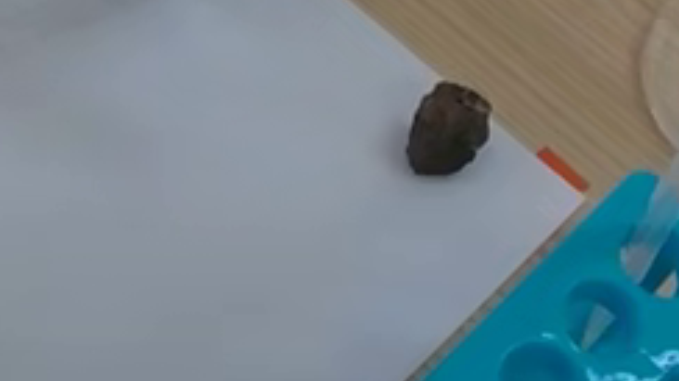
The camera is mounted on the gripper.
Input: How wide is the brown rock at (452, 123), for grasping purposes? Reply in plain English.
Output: Probably around 23mm.
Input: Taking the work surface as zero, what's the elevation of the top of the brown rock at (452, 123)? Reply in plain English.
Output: Its top is 21mm up.
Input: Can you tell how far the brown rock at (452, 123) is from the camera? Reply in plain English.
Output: I'd estimate 323mm.
